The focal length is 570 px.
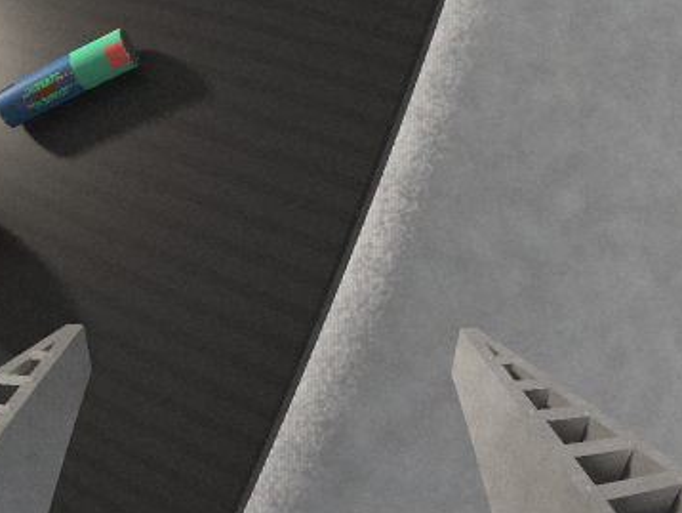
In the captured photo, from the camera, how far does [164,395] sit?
20.5cm

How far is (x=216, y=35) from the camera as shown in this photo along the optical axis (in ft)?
0.738

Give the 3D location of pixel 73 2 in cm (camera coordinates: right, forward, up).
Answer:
(-12.7, 23.4, 12.2)

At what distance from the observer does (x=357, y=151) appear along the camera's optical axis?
21.3 centimetres

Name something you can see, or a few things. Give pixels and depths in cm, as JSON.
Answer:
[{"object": "battery", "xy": [67, 77], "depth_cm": 21.0}]

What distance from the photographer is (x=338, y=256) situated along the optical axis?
0.208 meters

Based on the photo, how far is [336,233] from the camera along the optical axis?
0.209 meters

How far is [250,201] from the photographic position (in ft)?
0.700

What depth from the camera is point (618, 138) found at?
1044 mm

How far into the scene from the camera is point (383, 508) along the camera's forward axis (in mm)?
981
